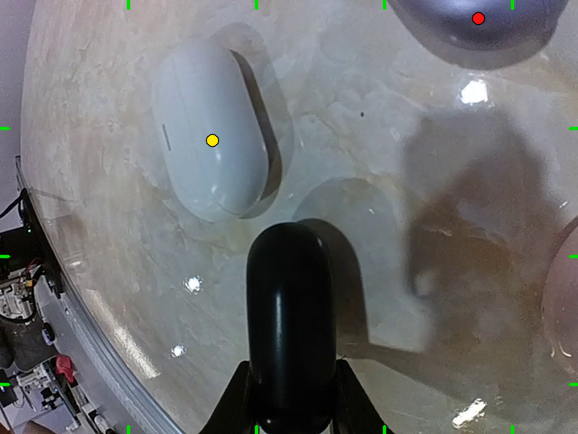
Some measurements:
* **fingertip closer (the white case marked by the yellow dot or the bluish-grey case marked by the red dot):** The white case.
